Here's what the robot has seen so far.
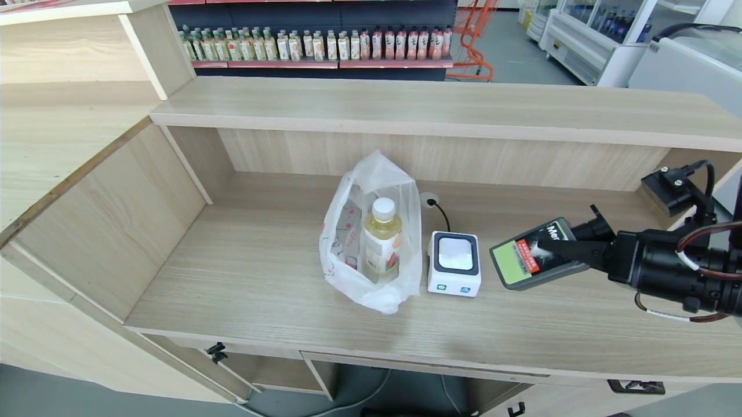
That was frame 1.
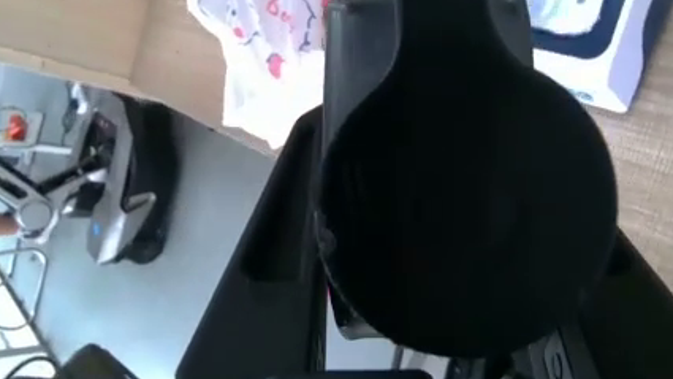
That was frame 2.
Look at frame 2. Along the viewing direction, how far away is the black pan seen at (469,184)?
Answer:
0.2 feet
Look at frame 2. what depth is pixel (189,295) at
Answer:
5.9 feet
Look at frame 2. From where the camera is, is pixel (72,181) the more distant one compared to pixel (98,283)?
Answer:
No
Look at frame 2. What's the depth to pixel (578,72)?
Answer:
0.9 feet
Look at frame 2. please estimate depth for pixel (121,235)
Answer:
5.9 feet
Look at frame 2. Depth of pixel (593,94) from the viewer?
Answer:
0.9 feet
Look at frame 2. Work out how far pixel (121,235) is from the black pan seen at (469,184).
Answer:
6.2 feet
